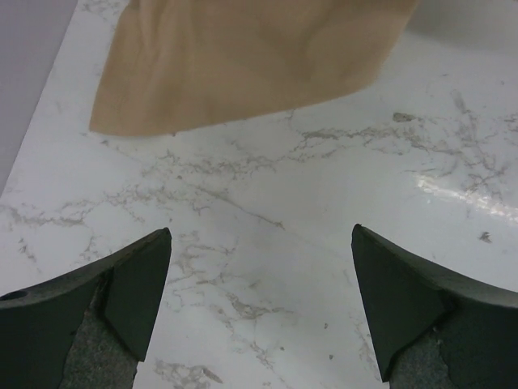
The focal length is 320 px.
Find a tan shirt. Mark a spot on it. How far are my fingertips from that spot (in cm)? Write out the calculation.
Where the fingertips would meet: pixel (260, 235), depth ≈ 14.9 cm
Tan shirt: pixel (243, 57), depth ≈ 26.0 cm
Ahead = object depth − fingertip depth = 26.0 − 14.9 = 11.1 cm
Right of the fingertips ≈ -1.5 cm
Down from the fingertips ≈ -13.2 cm
Straight-line distance = √(ahead² + right² + down²) = √(11.1² + (-1.5)² + (-13.2)²) = 17.3 cm
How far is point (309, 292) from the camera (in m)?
0.242
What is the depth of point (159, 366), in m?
0.269
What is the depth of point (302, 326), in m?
0.242
